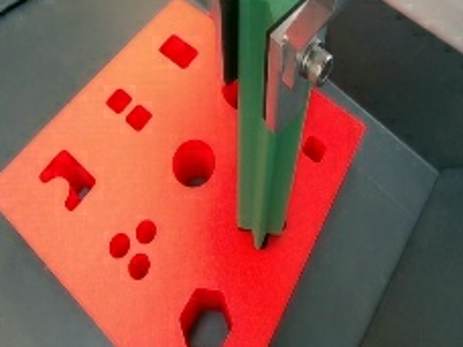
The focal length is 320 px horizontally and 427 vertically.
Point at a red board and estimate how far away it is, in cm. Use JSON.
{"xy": [128, 195], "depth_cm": 25.1}
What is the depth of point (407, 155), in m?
0.34
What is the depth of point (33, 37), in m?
0.39
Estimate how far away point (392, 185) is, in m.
0.33
